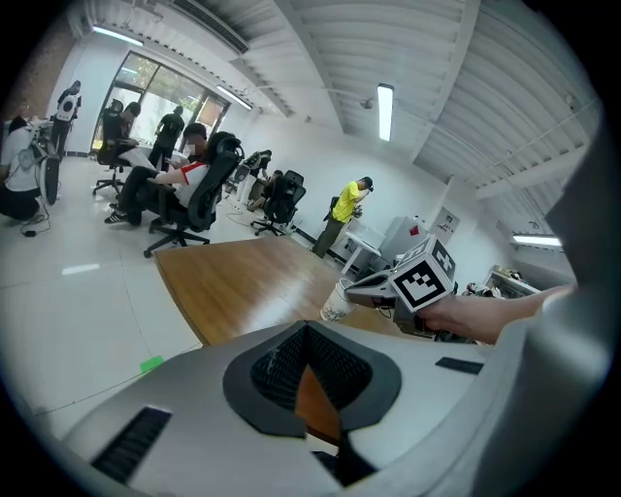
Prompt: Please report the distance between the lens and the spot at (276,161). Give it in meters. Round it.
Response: ~3.80 m.

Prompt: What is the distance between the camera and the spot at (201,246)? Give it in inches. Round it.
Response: ~14 in.

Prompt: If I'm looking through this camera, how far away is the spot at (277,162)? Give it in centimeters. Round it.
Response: ~378 cm.

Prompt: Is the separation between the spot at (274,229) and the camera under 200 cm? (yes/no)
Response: No.

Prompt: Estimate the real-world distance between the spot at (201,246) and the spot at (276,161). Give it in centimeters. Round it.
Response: ~424 cm.

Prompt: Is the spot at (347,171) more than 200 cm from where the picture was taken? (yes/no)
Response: Yes.

